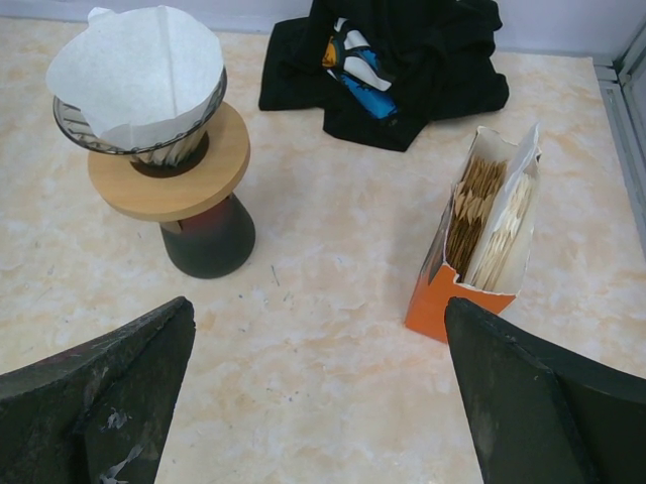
[request] how far left-right is the white paper coffee filter relative to the hand
[reply] 13.3 cm left
[request] fingertips to the white paper coffee filter, forward component along the approach axis only?
[reply] approx. 20.6 cm
